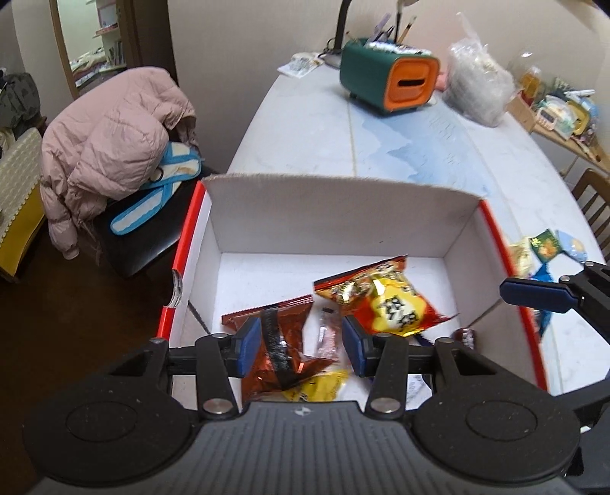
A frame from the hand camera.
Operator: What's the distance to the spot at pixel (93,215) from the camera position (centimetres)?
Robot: 70.1 cm
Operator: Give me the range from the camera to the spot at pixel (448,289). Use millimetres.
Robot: 303 mm
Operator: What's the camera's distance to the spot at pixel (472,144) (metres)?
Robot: 0.516 m
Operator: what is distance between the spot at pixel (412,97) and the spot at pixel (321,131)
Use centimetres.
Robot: 24.9 cm
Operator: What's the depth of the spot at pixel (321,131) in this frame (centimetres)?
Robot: 48.1 cm
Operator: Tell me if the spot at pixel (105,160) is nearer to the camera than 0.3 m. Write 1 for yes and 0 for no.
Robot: 0
